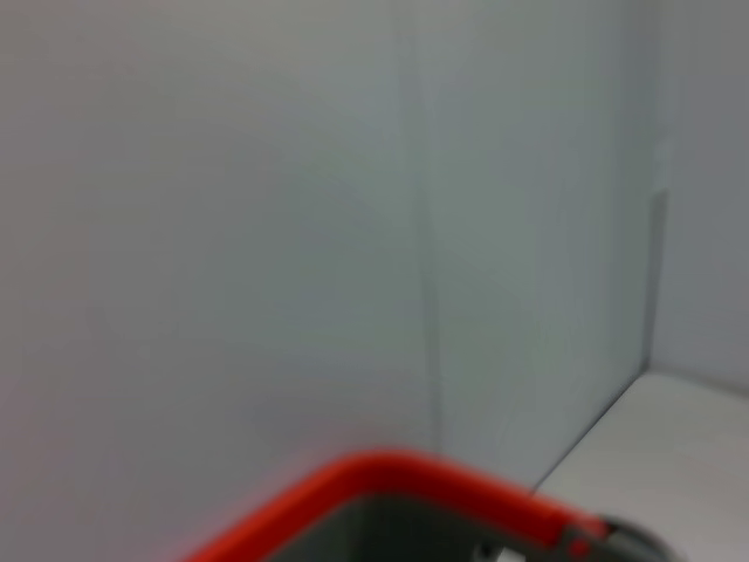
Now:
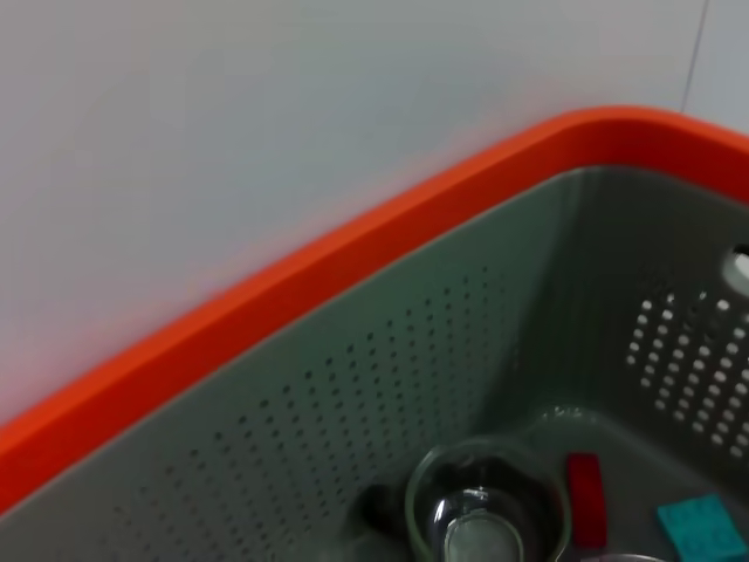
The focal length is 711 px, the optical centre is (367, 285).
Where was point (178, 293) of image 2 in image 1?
out of view
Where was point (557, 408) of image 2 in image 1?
out of view
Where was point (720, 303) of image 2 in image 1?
out of view
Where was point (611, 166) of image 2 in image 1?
[379, 494]
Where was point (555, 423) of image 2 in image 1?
out of view
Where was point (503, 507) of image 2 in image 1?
out of view
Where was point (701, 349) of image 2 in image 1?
out of view
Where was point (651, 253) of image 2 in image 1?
[421, 556]
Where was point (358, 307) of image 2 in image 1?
out of view
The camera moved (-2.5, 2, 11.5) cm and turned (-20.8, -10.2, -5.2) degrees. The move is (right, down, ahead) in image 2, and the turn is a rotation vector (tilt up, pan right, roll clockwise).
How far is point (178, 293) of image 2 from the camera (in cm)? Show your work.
Same point in image 1: out of view, so can't triangulate
Depth ≈ 22.8 cm
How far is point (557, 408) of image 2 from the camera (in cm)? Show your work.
Same point in image 1: out of view, so can't triangulate
Depth ≈ 40.2 cm
